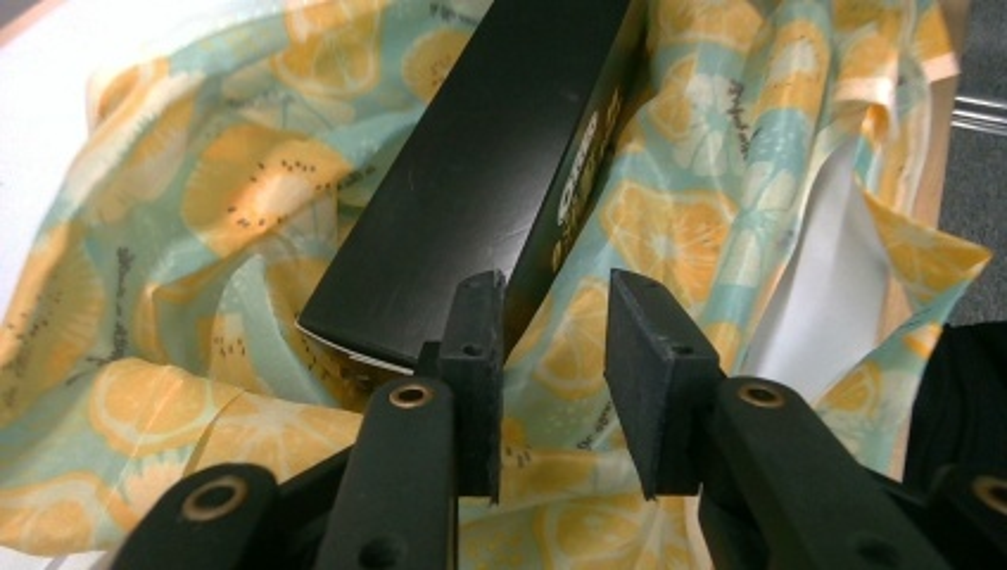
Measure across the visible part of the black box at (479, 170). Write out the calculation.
Real size: about 6.2 cm
Endpoints: (414, 131), (579, 230)
Size in pixels = sqrt((579 - 414)^2 + (230 - 131)^2) = 192 px
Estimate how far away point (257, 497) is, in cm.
5.6
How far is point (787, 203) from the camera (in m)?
0.159
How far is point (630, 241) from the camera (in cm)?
16.5
